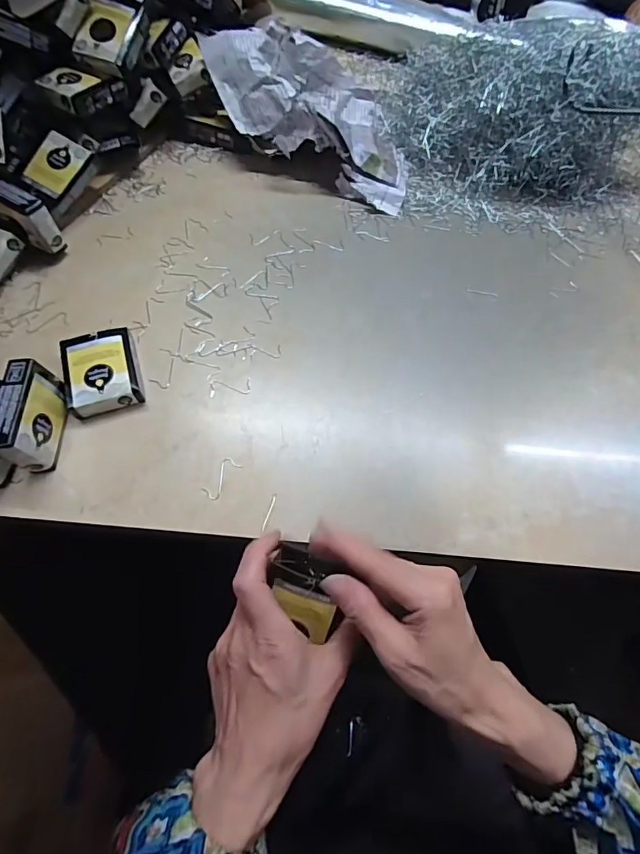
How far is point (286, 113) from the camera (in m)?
0.467
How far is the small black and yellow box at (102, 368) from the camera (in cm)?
39.5
